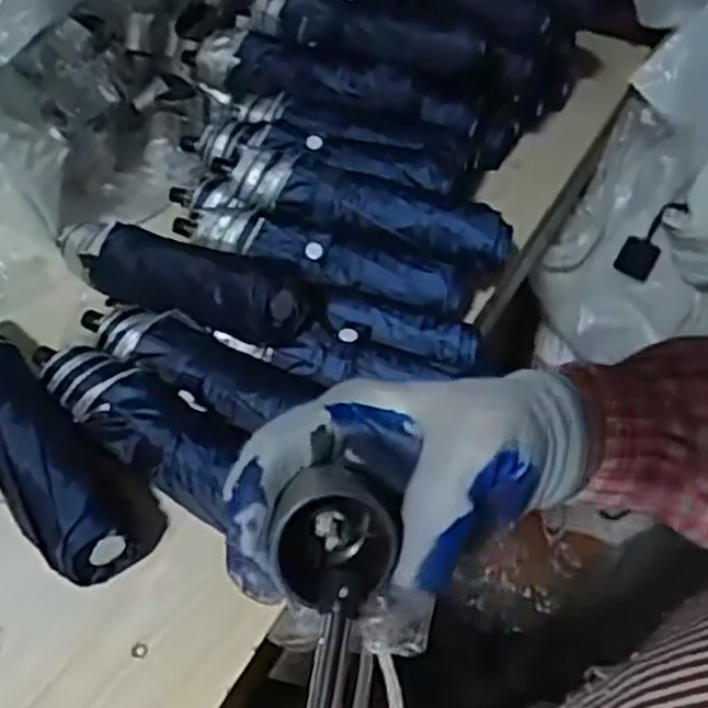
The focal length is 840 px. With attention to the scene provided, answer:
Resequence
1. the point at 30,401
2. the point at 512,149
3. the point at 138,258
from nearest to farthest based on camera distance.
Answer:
the point at 30,401
the point at 138,258
the point at 512,149

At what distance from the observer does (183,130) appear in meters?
0.71

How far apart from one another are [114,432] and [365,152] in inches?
11.89

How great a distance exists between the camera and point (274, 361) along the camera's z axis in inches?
21.29

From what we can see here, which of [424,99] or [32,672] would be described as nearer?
[32,672]

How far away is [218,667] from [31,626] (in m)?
0.10

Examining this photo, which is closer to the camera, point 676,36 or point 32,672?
point 32,672

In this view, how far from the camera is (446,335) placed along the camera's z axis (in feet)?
1.87

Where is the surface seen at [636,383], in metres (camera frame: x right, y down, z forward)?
(0.119, 0.012, 0.360)

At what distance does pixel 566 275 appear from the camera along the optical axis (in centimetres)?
91.1

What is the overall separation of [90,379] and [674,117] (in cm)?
76.6

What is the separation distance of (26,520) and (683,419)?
33.0 cm

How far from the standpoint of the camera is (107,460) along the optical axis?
493mm

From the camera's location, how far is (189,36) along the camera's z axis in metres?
0.76

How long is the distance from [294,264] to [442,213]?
11.3 centimetres

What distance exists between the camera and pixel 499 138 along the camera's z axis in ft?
2.63

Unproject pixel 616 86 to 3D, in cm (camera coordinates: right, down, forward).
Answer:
(31.4, -32.1, 99.8)

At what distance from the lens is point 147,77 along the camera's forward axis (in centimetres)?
78.0

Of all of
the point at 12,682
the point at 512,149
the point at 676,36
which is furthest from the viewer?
the point at 676,36

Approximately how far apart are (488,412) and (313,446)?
0.07 m

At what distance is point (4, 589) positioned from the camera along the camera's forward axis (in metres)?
0.44

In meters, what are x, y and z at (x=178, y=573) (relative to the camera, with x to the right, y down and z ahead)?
(-0.095, 0.119, 0.461)
